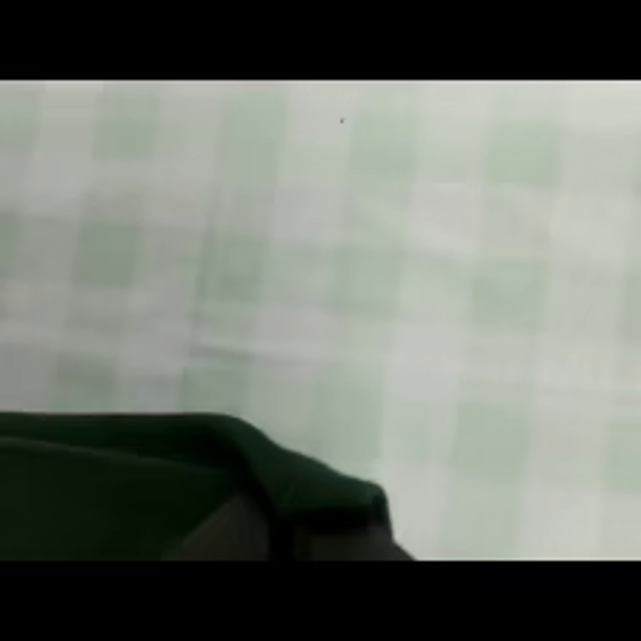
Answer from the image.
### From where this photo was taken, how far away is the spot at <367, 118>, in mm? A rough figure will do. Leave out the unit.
379

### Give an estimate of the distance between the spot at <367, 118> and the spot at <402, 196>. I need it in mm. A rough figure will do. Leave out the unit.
50

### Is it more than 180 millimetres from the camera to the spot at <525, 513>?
Yes.

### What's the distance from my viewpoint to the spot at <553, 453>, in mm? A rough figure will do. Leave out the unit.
352

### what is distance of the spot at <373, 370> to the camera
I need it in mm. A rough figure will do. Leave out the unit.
371

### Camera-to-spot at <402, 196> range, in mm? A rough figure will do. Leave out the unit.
374

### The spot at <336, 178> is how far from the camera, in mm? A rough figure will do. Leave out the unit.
383

